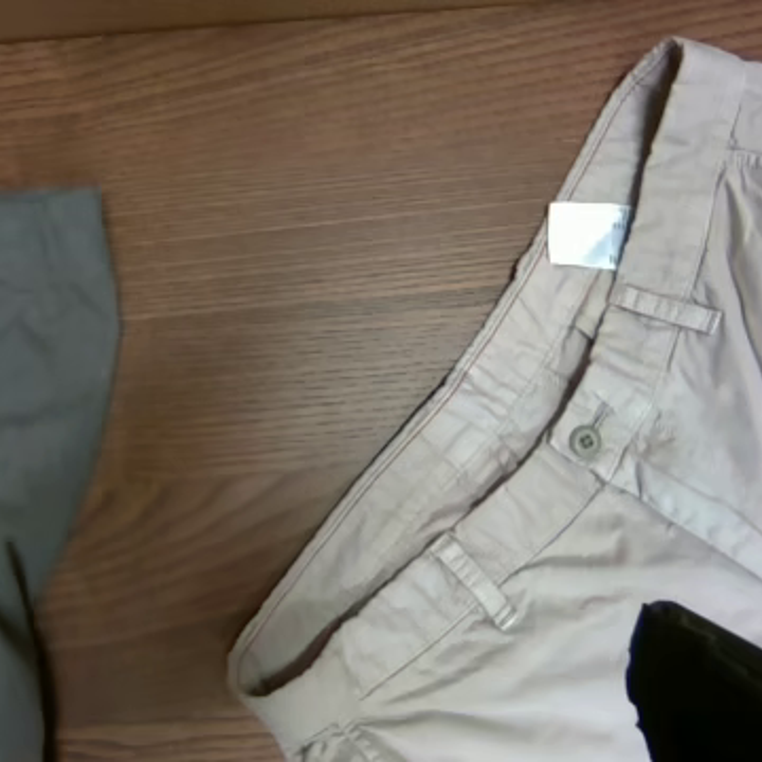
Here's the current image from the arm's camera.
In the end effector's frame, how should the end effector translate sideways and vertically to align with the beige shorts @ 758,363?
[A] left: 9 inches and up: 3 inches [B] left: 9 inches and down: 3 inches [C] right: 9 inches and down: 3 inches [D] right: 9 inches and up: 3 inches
C

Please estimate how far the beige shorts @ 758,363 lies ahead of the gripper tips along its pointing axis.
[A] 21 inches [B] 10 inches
B

